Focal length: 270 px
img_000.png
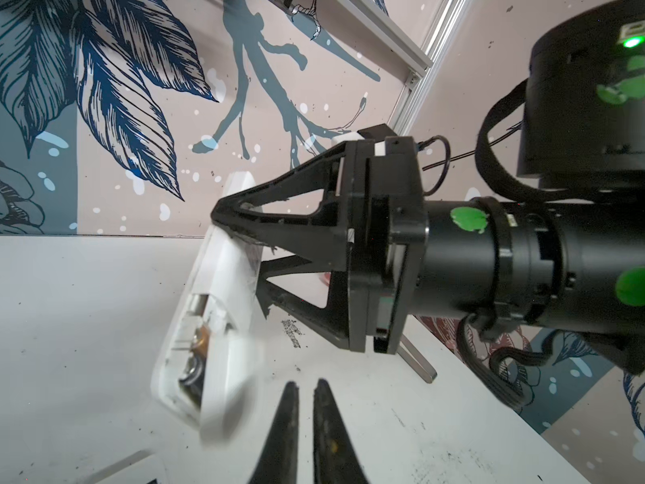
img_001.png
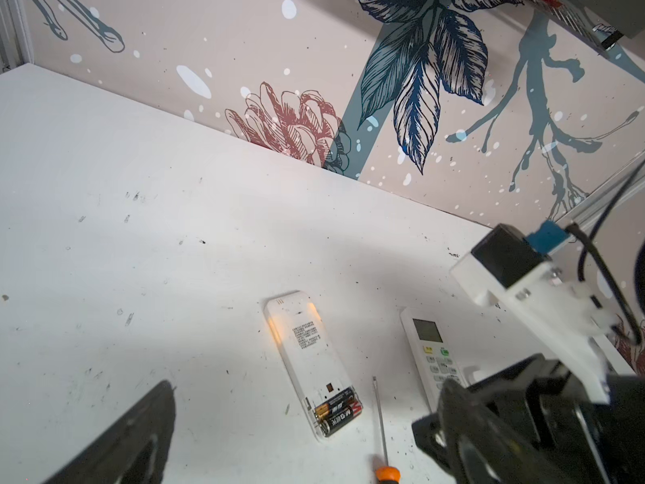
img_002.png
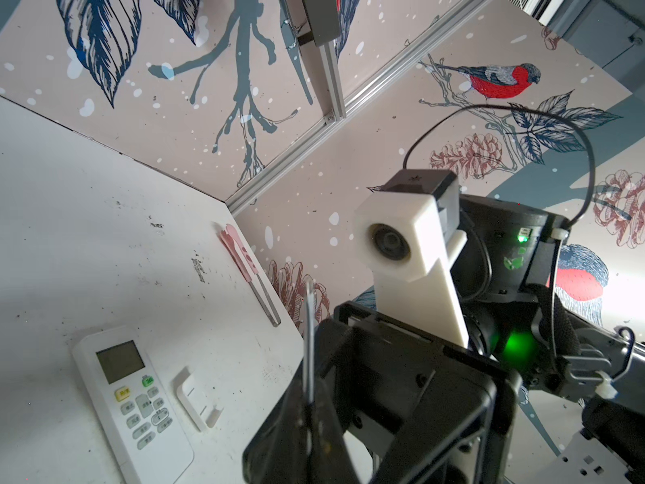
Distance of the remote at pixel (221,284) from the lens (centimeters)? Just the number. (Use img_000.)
12.4
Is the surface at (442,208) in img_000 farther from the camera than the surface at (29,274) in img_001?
nope
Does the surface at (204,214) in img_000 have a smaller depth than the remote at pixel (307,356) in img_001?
nope
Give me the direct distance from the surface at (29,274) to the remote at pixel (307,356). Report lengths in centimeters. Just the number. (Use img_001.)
25.3
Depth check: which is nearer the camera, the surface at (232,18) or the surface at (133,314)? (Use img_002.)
surface at (133,314)
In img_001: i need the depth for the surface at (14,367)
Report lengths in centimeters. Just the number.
17.9
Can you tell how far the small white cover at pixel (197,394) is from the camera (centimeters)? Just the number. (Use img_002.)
29.9
